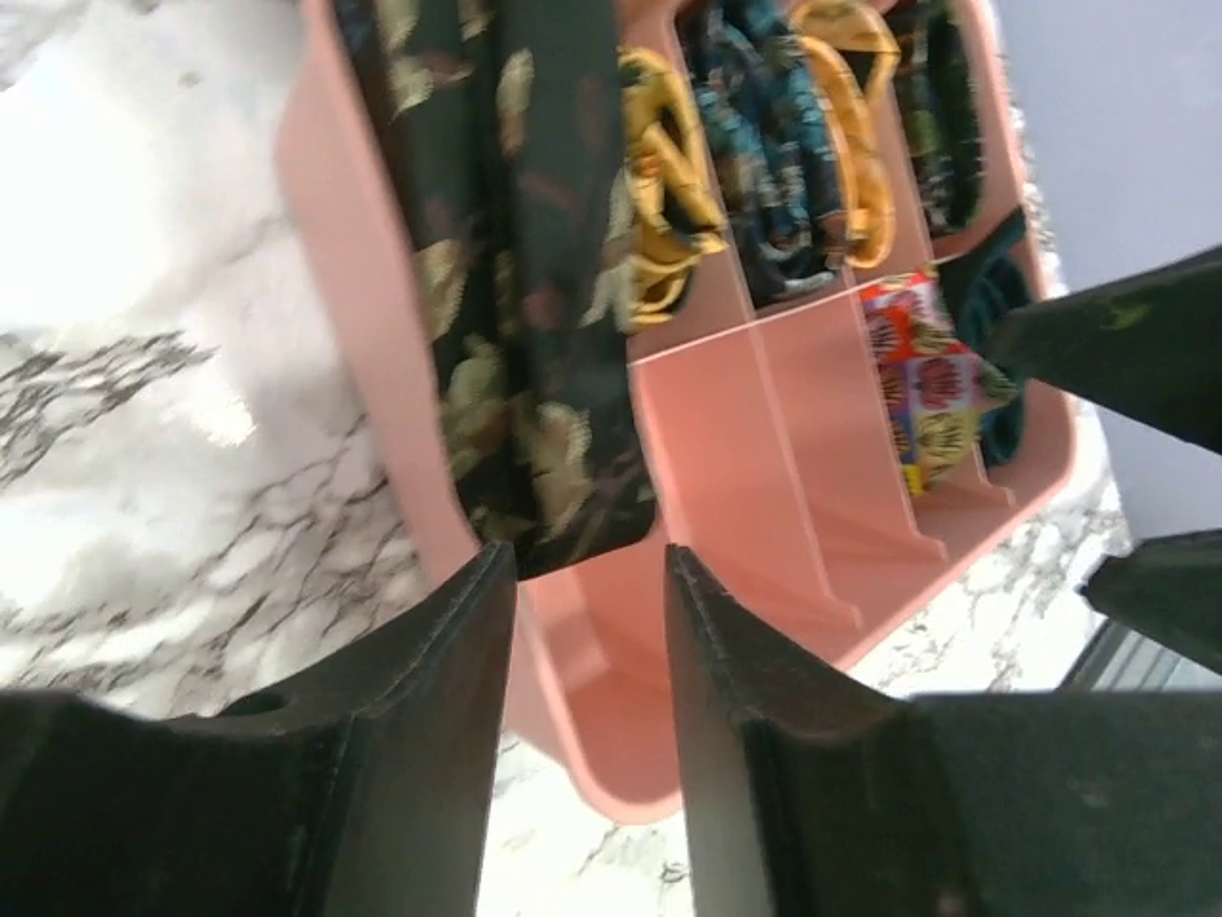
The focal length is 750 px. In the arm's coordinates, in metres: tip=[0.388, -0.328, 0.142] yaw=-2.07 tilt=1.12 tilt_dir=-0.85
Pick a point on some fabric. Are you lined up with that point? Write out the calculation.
Fabric: at (493, 100)
Where the gripper would land if lowered straight down: (562, 562)
Error right in the image ≈ -0.023 m
Error up in the image ≈ 0.090 m
Image right, in the arm's axes = (cos(yaw), sin(yaw)) = (cos(-2.07), sin(-2.07)) = (-0.479, -0.878)
Image up, in the arm's axes = (-sin(yaw), cos(yaw)) = (0.878, -0.479)
Move = error right × image right + error up × image up = -0.023 × (-0.479, -0.878) + 0.090 × (0.878, -0.479) = (0.090, -0.023) m
New position = tip + move = (0.388, -0.328) + (0.090, -0.023) = (0.478, -0.351) m
Distance to move = √(0.090² + (-0.023)²) = 0.093 m
Lined up (within 0.02 m)? 0.093 ≥ 0.02, so no
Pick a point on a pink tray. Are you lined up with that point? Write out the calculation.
Pink tray: at (778, 482)
Where the gripper would land if lowered straight down: (562, 562)
Error right in the image ≈ 0.122 m
Error up in the image ≈ 0.029 m
Image right, in the arm's axes = (cos(yaw), sin(yaw)) = (cos(-2.07), sin(-2.07)) = (-0.479, -0.878)
Image up, in the arm's axes = (-sin(yaw), cos(yaw)) = (0.878, -0.479)
Move = error right × image right + error up × image up = 0.122 × (-0.479, -0.878) + 0.029 × (0.878, -0.479) = (-0.033, -0.121) m
New position = tip + move = (0.388, -0.328) + (-0.033, -0.121) = (0.355, -0.449) m
Distance to move = √((-0.033)² + (-0.121)²) = 0.125 m
Lined up (within 0.02 m)? 0.125 ≥ 0.02, so no
